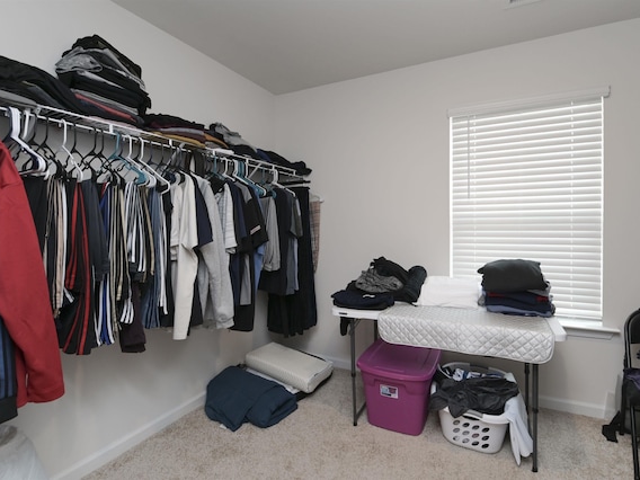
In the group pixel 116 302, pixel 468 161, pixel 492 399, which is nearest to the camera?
pixel 116 302

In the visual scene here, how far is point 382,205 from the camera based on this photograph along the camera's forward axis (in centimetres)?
277

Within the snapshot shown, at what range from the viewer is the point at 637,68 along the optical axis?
2.02m

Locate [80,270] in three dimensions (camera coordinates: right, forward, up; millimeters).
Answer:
(-934, 1358, -121)

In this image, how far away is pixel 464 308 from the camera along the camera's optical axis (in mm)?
2059

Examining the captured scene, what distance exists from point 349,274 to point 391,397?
3.63 feet

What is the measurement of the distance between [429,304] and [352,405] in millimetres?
908

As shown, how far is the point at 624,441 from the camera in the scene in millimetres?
1920

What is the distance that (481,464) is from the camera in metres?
1.77

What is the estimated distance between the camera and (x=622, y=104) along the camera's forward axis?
2.06 metres

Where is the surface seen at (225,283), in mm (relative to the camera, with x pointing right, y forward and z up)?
(-513, 1889, -237)

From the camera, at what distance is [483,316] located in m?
1.90

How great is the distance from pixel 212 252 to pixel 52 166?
0.77 m

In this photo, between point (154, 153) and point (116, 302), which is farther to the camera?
point (154, 153)

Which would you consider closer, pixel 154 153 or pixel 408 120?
pixel 154 153

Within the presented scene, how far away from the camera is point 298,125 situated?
311cm

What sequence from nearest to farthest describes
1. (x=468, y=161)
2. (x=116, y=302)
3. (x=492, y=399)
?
1. (x=116, y=302)
2. (x=492, y=399)
3. (x=468, y=161)

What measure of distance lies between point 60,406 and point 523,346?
7.33 feet

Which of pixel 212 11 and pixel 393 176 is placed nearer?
pixel 212 11

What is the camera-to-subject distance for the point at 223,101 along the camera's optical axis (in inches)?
103

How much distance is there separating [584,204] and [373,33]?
1734 millimetres

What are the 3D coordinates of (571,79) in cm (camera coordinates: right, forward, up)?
(160, 217, 102)

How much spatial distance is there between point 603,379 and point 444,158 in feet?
5.79
